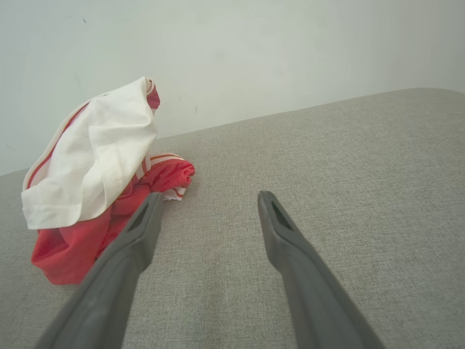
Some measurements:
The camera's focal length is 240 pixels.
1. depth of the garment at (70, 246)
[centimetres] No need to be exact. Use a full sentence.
In camera coordinates, the garment at (70, 246) has a depth of 18 cm.
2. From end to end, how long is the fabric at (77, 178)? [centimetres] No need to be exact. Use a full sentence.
The longest measurement of the fabric at (77, 178) is around 14 cm.
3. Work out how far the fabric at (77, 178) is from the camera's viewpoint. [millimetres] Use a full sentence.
Seen from the camera, the fabric at (77, 178) lies at a depth of 184 mm.
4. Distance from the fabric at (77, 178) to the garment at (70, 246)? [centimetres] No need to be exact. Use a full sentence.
The actual distance between the garment at (70, 246) and the fabric at (77, 178) is close to 5 cm.
